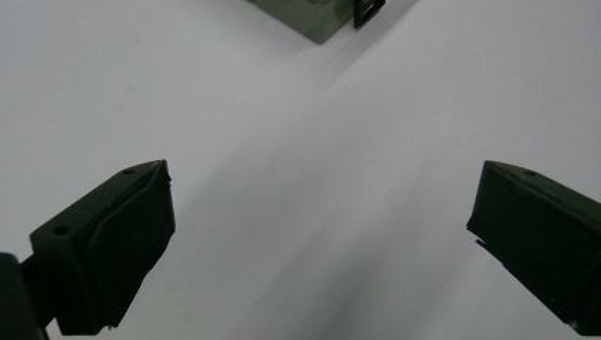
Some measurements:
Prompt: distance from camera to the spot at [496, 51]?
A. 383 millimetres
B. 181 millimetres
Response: B

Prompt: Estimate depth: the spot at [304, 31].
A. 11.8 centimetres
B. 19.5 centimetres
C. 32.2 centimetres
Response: B

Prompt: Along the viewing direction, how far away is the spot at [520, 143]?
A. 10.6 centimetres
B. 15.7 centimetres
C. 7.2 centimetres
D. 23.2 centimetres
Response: B

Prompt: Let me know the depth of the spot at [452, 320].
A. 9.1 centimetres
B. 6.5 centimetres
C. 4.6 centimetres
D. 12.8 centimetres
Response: D

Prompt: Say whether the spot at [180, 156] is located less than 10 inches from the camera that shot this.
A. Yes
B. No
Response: A

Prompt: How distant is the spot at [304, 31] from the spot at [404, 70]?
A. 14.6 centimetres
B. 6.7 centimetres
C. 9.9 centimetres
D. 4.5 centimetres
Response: B

